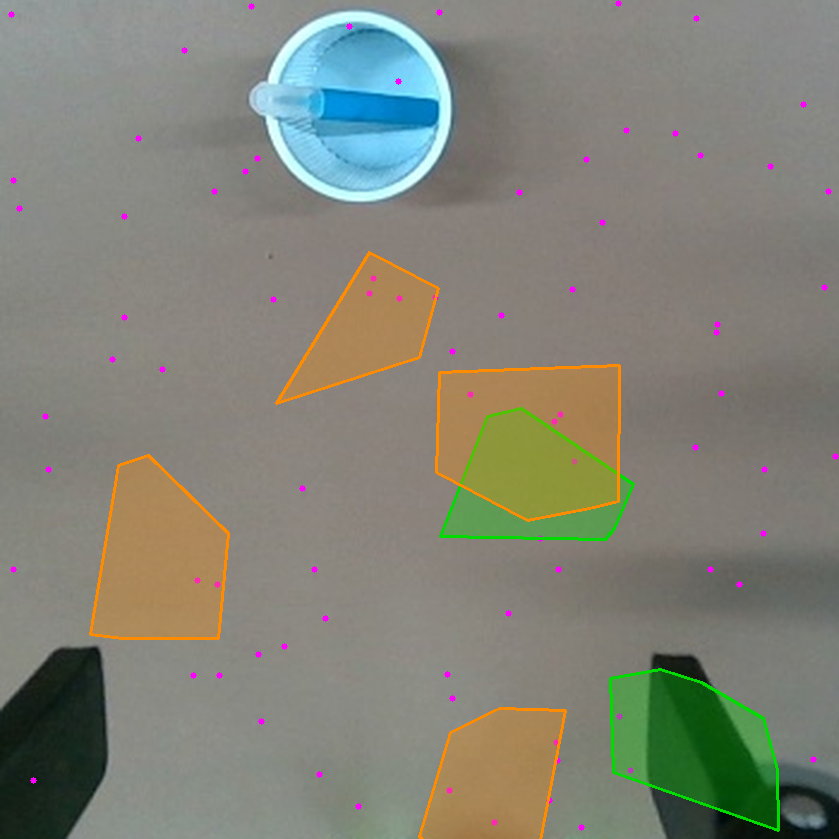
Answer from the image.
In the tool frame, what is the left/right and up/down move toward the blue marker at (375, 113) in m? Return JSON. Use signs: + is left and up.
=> {"left_m": 0.024, "up_m": 0.140}
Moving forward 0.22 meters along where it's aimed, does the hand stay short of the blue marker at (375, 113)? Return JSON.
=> {"result": true}
